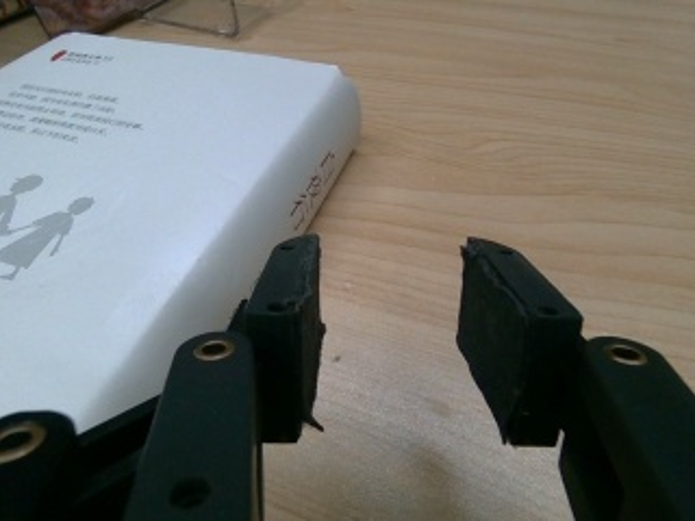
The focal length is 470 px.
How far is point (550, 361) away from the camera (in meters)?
0.073

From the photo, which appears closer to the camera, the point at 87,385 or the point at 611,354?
the point at 611,354

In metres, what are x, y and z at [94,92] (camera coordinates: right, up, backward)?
(-0.098, 0.066, -0.183)

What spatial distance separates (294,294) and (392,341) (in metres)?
0.075

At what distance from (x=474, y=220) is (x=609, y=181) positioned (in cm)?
6.4

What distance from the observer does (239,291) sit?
0.135 m

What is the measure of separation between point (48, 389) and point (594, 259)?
16.9 centimetres

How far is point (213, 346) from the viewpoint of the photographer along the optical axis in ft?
0.241

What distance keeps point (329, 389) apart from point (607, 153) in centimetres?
16.6

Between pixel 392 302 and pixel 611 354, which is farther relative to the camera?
pixel 392 302

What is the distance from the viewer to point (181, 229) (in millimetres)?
132

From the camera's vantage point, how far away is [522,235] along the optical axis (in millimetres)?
177

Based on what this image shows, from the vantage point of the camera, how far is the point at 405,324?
0.499 feet

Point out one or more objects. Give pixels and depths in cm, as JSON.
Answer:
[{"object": "white book", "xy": [57, 205], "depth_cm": 13.9}]

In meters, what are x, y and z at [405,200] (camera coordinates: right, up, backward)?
(0.023, 0.024, -0.192)

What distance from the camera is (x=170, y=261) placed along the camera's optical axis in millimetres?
124

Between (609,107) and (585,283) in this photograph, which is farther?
(609,107)

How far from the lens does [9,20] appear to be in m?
0.338
